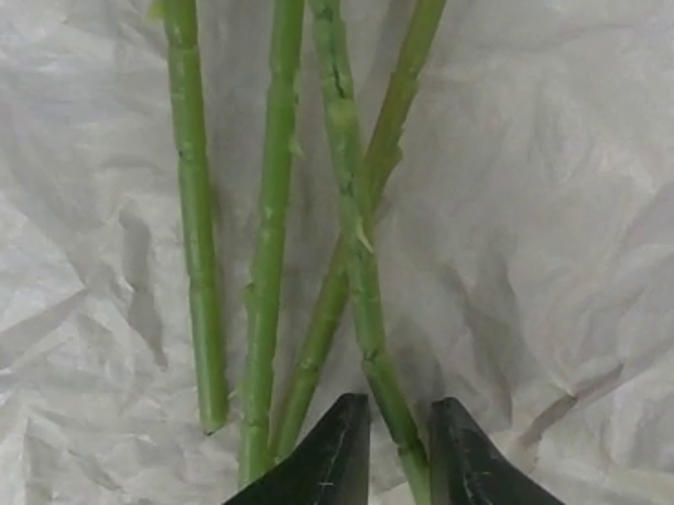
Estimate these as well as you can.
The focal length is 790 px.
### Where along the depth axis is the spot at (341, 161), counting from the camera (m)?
0.135

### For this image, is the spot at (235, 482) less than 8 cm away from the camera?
No.

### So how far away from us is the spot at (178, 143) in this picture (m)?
0.135

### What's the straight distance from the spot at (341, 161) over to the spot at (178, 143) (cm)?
2.7

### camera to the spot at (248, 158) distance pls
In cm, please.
13.6

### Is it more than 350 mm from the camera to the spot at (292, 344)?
No.

